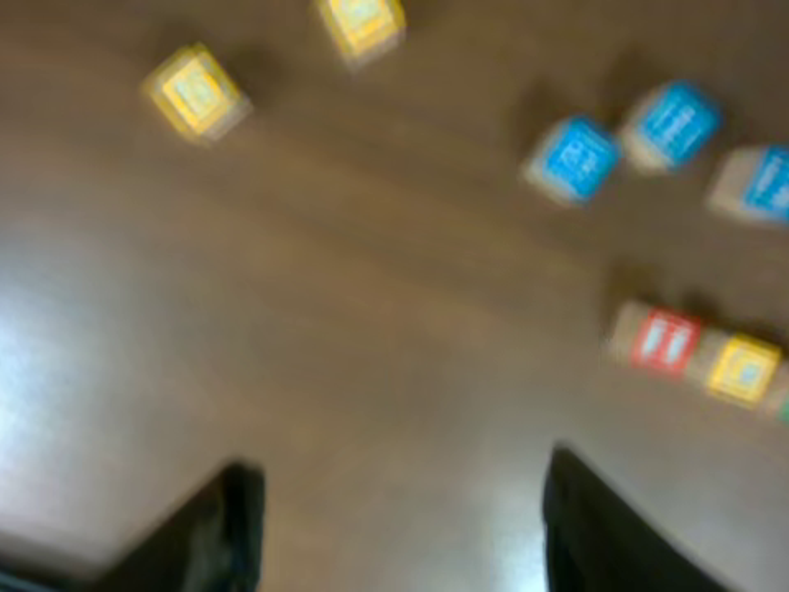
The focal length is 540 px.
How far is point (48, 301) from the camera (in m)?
0.322
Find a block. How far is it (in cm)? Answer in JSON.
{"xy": [766, 181], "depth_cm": 27.5}
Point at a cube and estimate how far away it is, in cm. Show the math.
Position in the image: (569, 166)
Opposite edges: (545, 140), (603, 183)
Size in pixels = √((603 − 545)² + (183 − 140)²) = 72 px
True size ≈ 3.8 cm
Depth = focal length × true size ÷ size in pixels = 540 × 3.8 ÷ 72 = 28.5 cm
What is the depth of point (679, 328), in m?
0.291
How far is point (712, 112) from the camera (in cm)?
27.0
